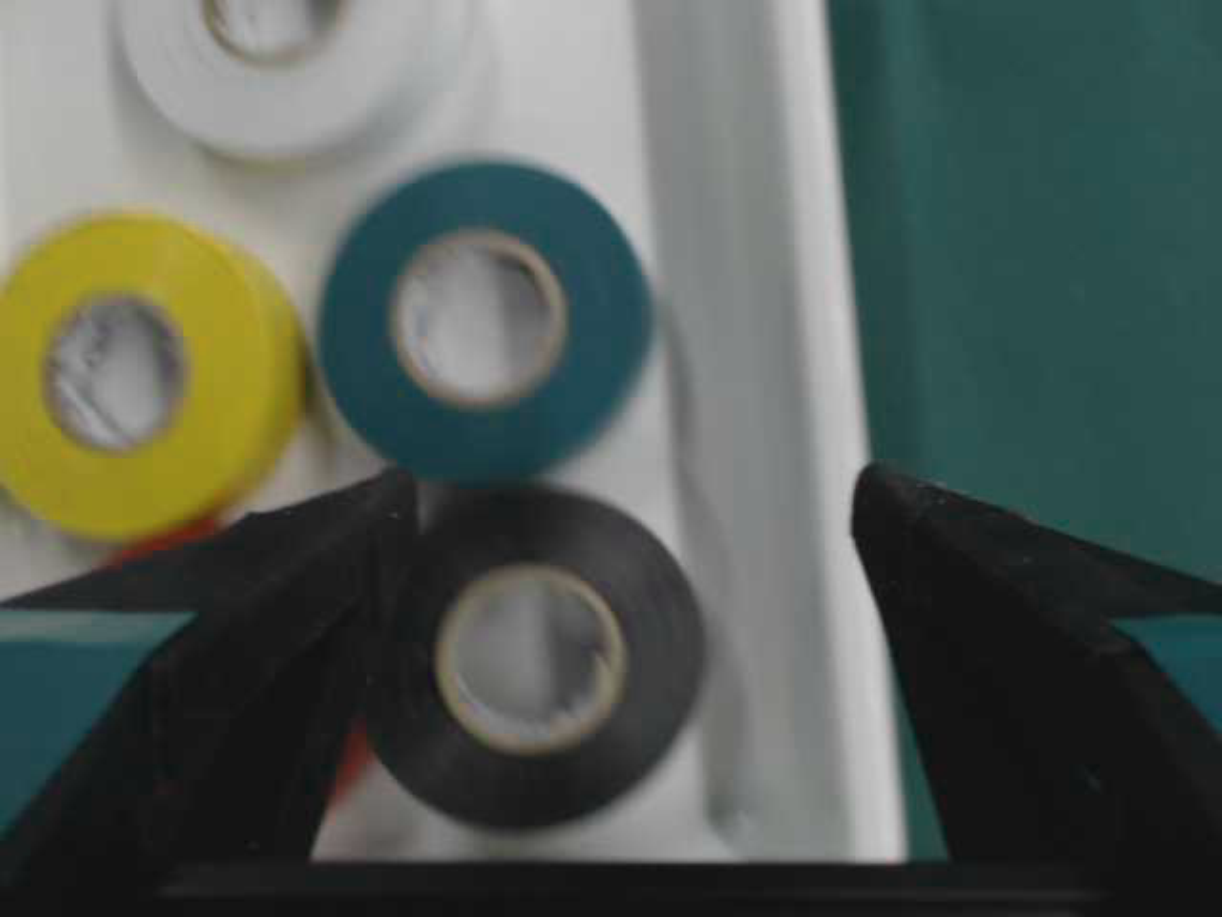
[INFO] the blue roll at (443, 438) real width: 7.1 cm
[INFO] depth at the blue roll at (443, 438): 25.7 cm
